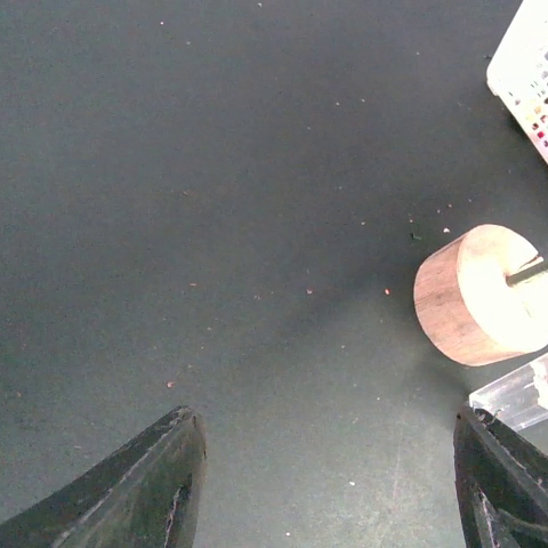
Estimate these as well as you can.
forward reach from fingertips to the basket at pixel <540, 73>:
39.4 cm
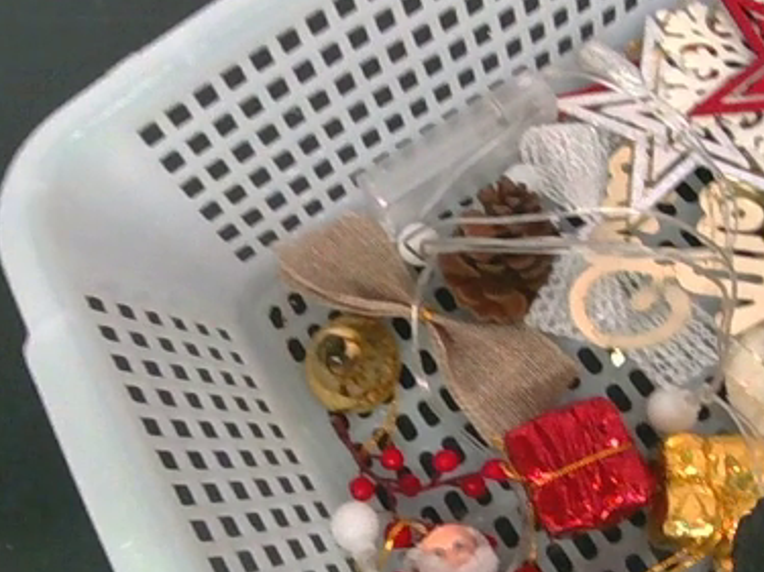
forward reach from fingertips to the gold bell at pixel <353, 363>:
16.0 cm
